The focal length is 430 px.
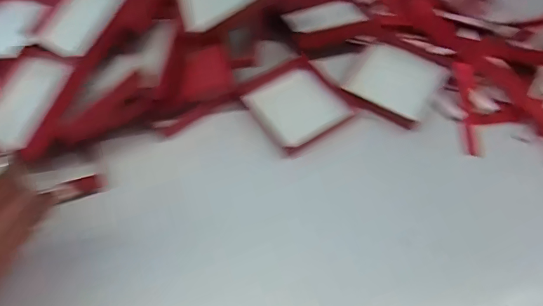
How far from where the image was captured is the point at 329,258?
1.626ft

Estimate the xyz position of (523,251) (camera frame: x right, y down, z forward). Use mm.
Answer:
(251, 98, 431)

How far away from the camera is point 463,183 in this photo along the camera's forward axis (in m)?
0.464

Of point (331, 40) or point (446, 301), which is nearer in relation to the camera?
point (446, 301)

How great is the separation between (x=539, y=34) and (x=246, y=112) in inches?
12.86

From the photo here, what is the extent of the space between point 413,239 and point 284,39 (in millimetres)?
267

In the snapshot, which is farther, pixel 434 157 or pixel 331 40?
pixel 331 40

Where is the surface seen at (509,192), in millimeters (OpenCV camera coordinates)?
(244, 41, 444)

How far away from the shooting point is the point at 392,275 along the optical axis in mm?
484

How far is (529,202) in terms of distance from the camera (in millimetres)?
434

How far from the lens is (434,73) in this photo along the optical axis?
1.572ft

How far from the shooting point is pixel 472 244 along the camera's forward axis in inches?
18.12

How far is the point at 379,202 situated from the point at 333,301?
0.126m

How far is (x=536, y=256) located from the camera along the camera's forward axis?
1.392 ft

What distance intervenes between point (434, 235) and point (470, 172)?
0.078 metres

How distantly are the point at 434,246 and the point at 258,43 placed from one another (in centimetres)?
29.7

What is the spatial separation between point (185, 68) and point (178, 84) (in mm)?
17

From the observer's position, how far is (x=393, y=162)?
472 millimetres

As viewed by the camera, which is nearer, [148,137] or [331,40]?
[148,137]

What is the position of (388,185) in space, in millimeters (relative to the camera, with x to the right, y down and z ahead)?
(130, 36, 479)

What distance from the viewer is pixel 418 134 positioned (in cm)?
45.7
